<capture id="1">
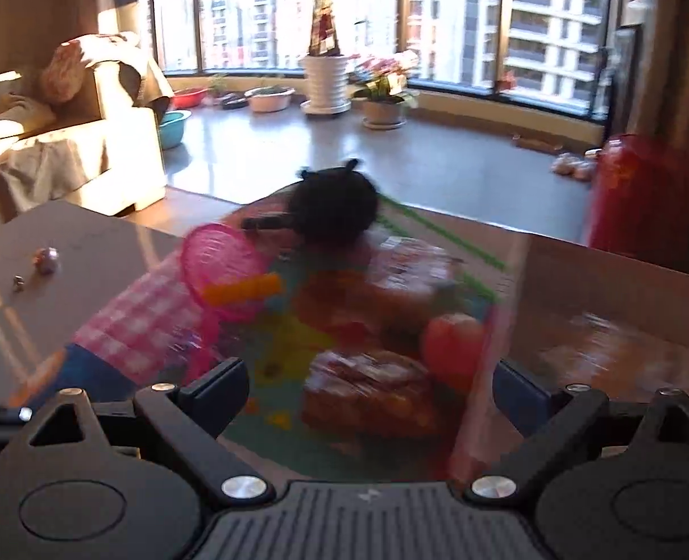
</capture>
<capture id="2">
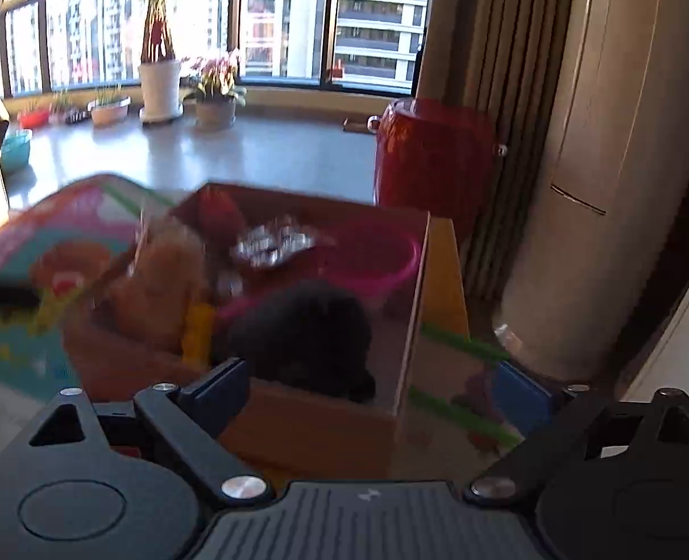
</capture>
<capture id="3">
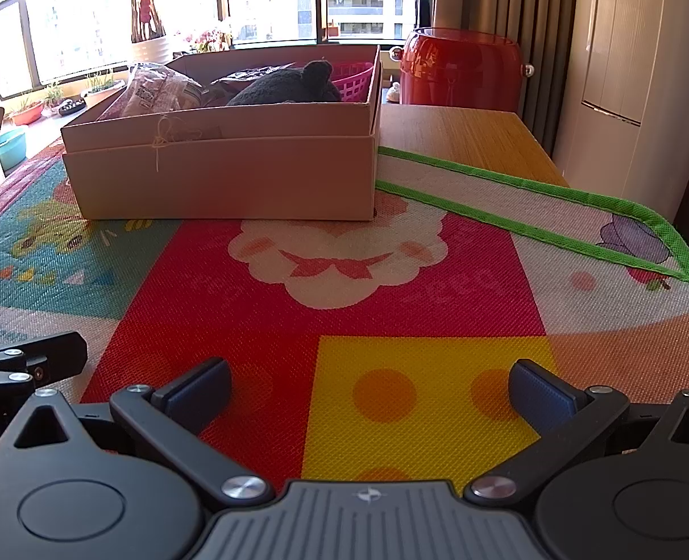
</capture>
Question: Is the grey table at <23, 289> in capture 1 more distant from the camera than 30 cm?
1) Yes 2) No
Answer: 1)

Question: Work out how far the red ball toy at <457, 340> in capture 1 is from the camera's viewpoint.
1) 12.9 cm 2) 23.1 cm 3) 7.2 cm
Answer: 2)

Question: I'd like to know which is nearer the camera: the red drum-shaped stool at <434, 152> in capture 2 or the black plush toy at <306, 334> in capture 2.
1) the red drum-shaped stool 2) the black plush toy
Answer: 2)

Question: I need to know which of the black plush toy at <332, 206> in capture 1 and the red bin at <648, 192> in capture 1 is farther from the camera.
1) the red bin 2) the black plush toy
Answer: 1)

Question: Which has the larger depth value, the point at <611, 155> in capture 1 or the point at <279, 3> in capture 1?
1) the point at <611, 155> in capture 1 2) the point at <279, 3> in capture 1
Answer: 2)

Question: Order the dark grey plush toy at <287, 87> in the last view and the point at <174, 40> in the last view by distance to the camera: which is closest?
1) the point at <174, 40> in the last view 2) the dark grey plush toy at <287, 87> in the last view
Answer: 2)

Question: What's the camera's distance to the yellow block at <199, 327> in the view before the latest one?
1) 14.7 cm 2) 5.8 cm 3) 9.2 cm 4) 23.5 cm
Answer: 4)

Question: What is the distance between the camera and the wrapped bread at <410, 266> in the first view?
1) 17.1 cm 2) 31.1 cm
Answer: 2)

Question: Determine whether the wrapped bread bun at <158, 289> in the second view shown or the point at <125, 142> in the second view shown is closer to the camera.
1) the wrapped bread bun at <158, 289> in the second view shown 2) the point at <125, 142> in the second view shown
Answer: 1)

